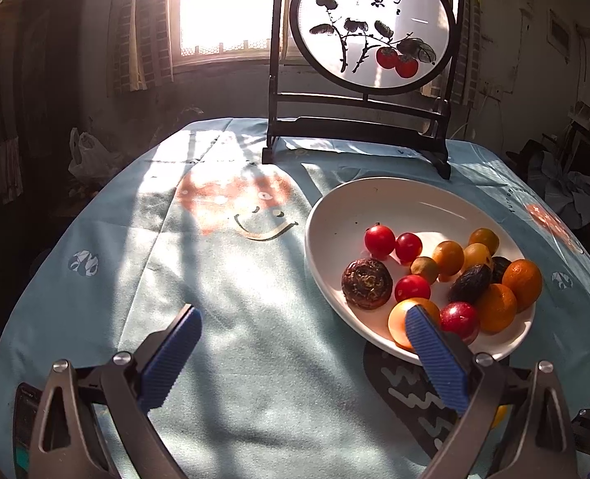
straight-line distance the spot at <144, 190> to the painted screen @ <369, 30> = 456mm.
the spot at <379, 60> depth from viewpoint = 355mm.
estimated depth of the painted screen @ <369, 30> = 322mm.
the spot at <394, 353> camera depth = 143mm.
